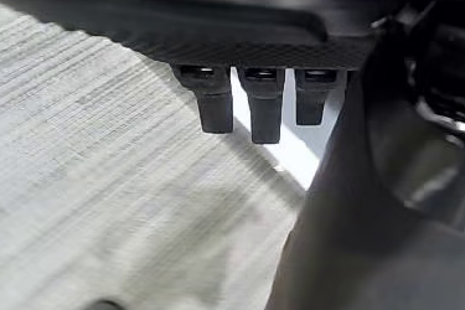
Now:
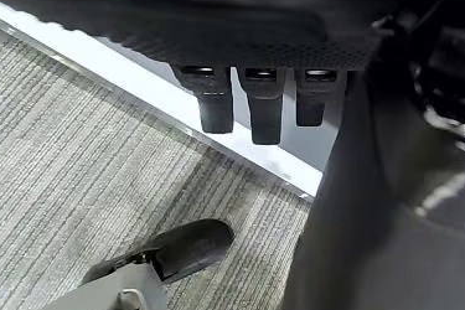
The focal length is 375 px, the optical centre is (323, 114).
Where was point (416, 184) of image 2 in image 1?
on the gripper
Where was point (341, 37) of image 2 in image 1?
on the gripper
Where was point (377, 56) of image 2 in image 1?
on the gripper
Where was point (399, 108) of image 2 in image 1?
on the gripper
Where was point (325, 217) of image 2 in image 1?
on the gripper
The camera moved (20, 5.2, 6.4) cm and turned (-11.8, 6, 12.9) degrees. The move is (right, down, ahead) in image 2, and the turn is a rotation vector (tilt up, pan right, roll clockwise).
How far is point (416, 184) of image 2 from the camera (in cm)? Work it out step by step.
In image 1: it moves with the camera, so can't triangulate
Estimated depth ≈ 5.8 cm
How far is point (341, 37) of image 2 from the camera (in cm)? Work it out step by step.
In image 1: it moves with the camera, so can't triangulate
Estimated depth ≈ 7.1 cm
